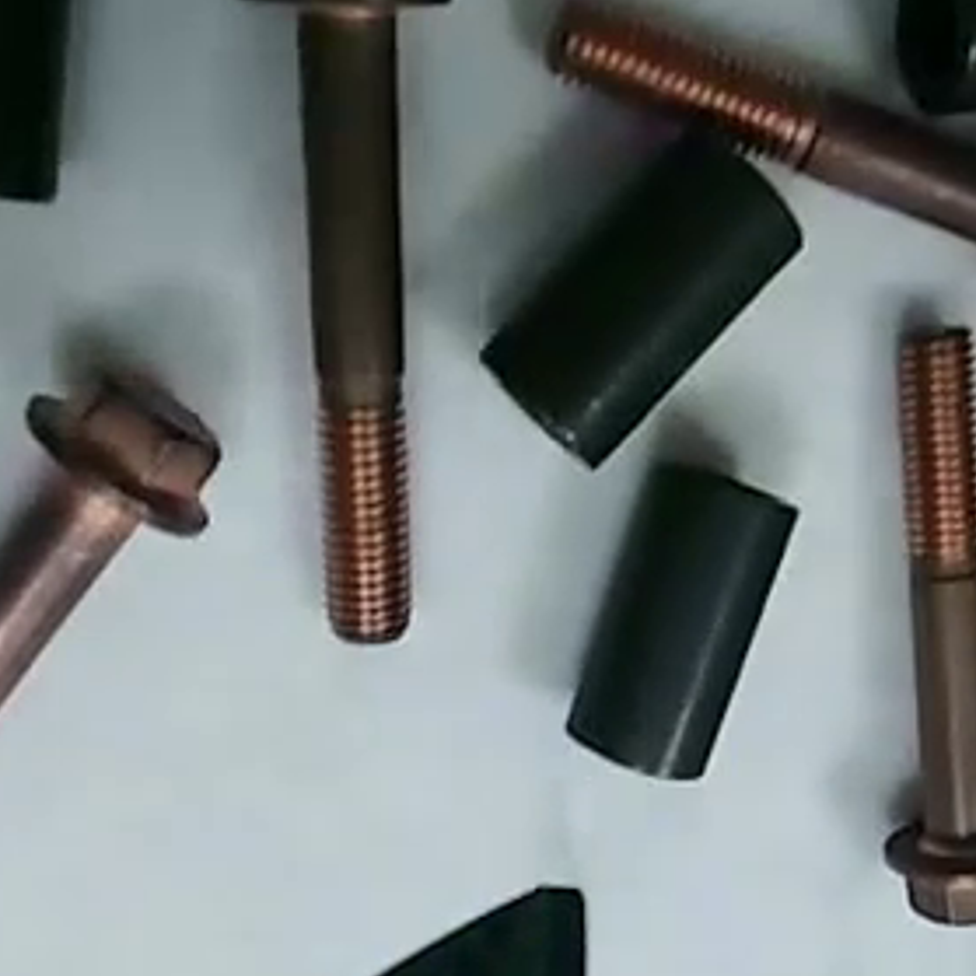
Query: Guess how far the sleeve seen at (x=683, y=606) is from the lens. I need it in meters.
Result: 0.177
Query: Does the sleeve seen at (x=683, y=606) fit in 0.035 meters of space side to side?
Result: yes
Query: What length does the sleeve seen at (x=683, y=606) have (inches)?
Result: 1.4
